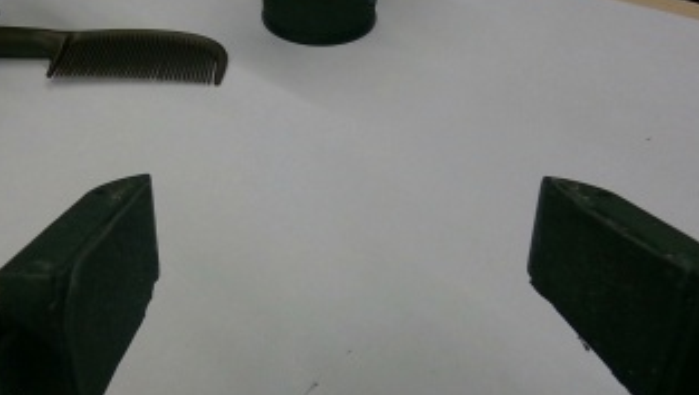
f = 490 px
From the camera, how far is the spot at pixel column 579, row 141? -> 0.276 m.
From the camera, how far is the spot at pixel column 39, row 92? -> 0.271 m.
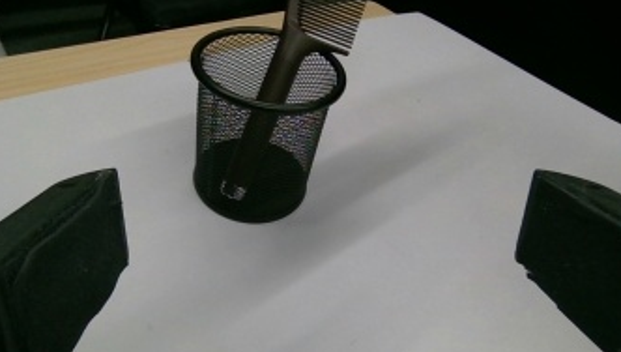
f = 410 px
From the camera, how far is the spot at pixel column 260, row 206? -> 0.270 m.
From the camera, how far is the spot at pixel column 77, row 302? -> 0.070 m.
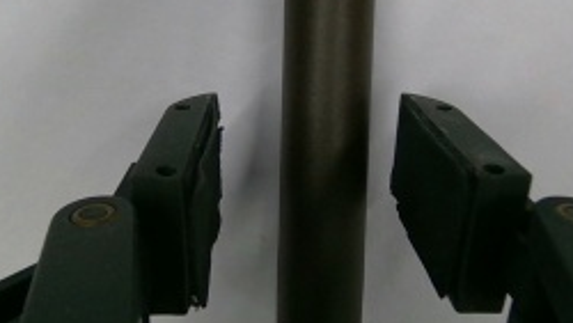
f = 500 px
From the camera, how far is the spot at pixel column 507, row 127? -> 0.118 m.
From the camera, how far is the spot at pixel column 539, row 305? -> 0.069 m.
